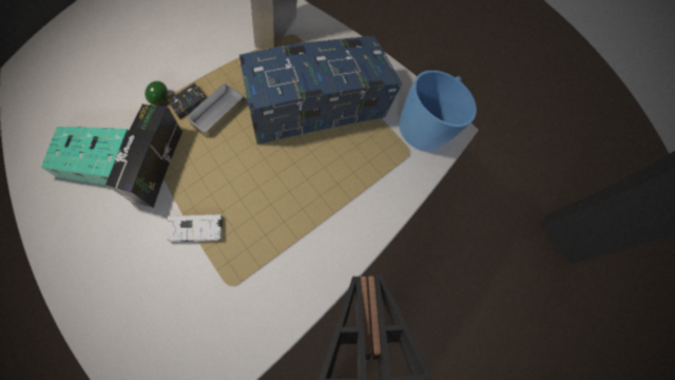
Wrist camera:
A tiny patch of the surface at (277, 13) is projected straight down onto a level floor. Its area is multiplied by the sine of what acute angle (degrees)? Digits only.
0
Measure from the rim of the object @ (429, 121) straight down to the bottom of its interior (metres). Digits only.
0.08
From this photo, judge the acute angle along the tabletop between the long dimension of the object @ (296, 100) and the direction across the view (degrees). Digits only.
19
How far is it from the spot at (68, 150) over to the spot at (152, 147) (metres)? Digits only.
0.18
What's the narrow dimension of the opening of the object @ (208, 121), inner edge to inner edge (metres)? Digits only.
0.04
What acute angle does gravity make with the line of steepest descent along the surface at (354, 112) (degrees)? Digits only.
0
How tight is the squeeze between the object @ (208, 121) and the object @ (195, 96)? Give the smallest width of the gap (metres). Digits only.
0.01
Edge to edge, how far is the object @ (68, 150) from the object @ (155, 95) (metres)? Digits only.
0.06
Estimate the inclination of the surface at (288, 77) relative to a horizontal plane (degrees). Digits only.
0
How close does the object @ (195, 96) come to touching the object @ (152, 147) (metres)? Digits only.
0.02
